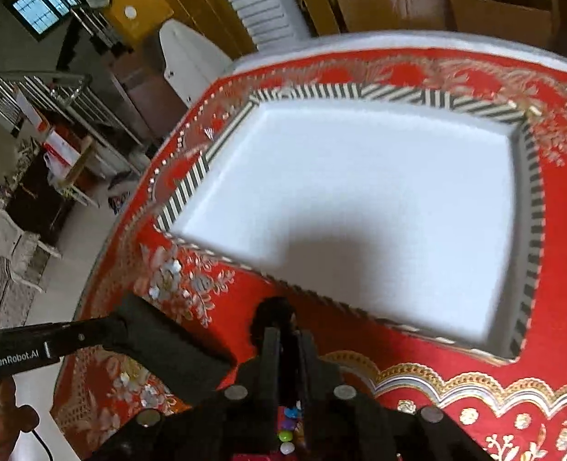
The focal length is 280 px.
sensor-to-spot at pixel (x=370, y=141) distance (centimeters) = 26.9
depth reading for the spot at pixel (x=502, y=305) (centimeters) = 14.6
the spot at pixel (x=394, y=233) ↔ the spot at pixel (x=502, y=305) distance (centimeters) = 10.2
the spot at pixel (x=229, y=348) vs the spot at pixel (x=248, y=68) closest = spot at pixel (x=229, y=348)
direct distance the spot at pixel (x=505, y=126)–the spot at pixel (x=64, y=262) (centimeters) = 313.8
